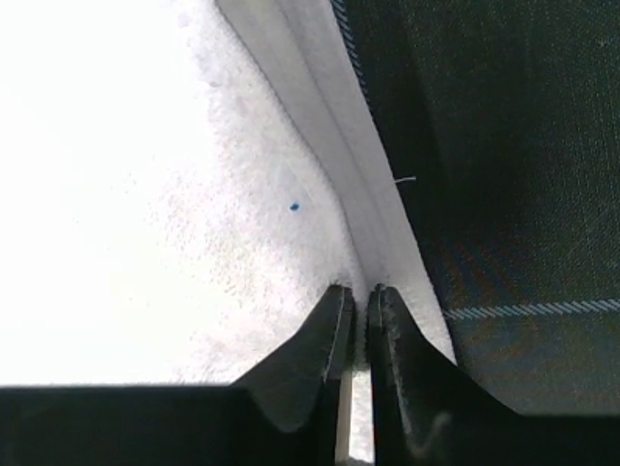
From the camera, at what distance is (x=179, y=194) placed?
16.2cm

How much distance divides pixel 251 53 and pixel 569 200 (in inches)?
3.13

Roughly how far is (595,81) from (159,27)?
99mm

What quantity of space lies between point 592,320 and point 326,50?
0.088 meters

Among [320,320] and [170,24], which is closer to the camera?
[320,320]

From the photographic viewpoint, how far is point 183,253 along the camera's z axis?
169mm

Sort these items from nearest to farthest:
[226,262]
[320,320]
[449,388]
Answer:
[449,388]
[320,320]
[226,262]

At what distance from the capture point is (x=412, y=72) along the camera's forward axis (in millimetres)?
135

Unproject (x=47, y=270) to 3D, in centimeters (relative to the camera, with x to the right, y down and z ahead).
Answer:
(-7.7, 1.1, 18.9)

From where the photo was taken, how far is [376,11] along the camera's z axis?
13.4cm

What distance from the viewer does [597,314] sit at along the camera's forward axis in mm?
136

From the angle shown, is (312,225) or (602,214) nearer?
(602,214)

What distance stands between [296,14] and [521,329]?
92 mm

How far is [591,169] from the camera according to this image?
124mm

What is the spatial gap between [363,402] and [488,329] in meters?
0.042

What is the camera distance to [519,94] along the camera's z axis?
0.126m

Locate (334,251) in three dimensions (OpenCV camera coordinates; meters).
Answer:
(0.006, 0.005, 0.151)

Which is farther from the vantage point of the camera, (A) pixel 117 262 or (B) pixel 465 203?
(A) pixel 117 262

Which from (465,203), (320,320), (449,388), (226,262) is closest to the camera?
(449,388)

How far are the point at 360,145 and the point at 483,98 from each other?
31 millimetres

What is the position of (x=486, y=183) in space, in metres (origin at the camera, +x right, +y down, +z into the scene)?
(0.041, -0.011, 0.136)

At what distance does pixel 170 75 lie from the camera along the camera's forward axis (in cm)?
15.1

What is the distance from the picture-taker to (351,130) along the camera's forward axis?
5.70 inches
